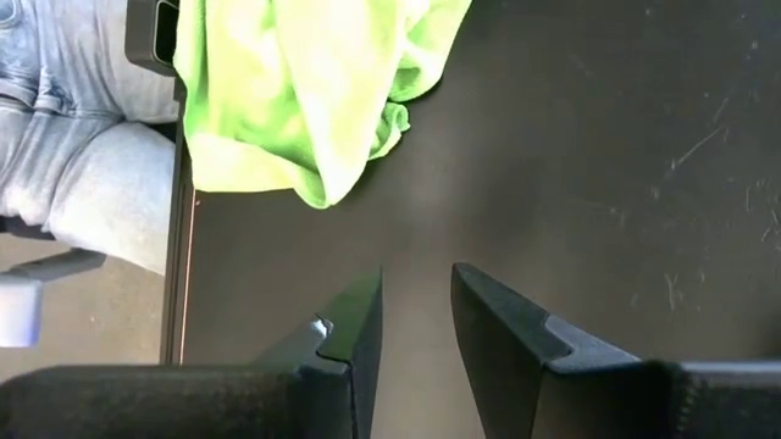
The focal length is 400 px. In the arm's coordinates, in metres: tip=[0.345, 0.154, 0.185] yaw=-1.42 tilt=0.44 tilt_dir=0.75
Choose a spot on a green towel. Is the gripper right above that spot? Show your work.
Green towel: at (305, 84)
Spot straight below the gripper: (470, 245)
Gap right in the picture ≈ -0.097 m
Gap up in the picture ≈ 0.102 m
Picture right, in the arm's axes = (cos(yaw), sin(yaw)) = (cos(-1.42), sin(-1.42)) = (0.150, -0.989)
Picture up, in the arm's axes = (-sin(yaw), cos(yaw)) = (0.989, 0.150)
Move = gap right · picture right + gap up · picture up = -0.097 · (0.150, -0.989) + 0.102 · (0.989, 0.150) = (0.086, 0.111) m
Target = tip + move = (0.345, 0.154) + (0.086, 0.111) = (0.431, 0.265) m
Length of the move = √(0.086² + 0.111²) = 0.140 m
Lined up (within 0.02 m)? 0.140 ≥ 0.02, so no
